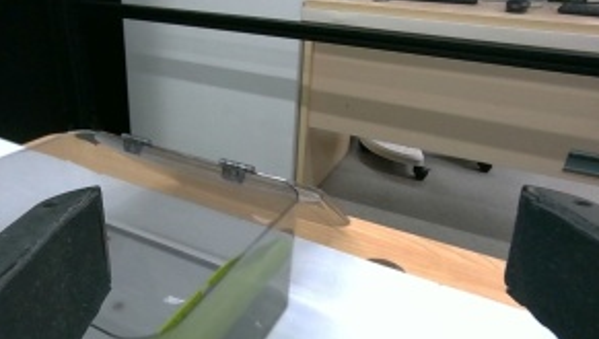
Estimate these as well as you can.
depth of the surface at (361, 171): 1.99 m.
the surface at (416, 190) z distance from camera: 1.86 m.
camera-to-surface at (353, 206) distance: 1.71 m.
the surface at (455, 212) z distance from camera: 1.73 m.
